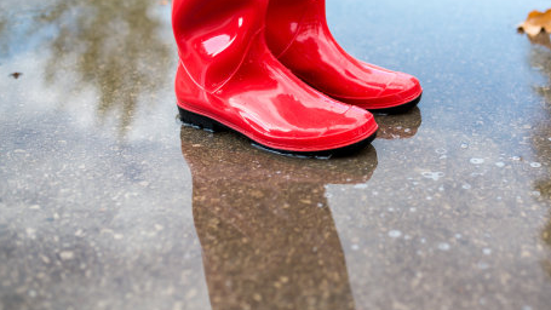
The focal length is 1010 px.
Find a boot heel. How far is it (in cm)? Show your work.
Location: (201, 121)
Edge pixels: (178, 112), (227, 130)
Apparent size = √((227 − 178)² + (130 − 112)²) = 52 px
True size ≈ 6.6 cm
Depth = focal length × true size ÷ apparent size = 1010 × 6.6 ÷ 52 = 128.2 cm
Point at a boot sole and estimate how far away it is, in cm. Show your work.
Location: (287, 153)
Edge pixels: (181, 119), (369, 143)
Apparent size = √((369 − 181)² + (143 − 119)²) = 190 px
True size ≈ 24.4 cm
Depth = focal length × true size ÷ apparent size = 1010 × 24.4 ÷ 190 = 129.7 cm
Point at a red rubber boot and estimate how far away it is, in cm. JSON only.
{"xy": [237, 15], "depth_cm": 122.1}
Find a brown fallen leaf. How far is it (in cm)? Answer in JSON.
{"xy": [543, 23], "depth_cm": 170.8}
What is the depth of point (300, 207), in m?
1.141
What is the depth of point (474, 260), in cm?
106.7
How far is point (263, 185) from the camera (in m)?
1.177
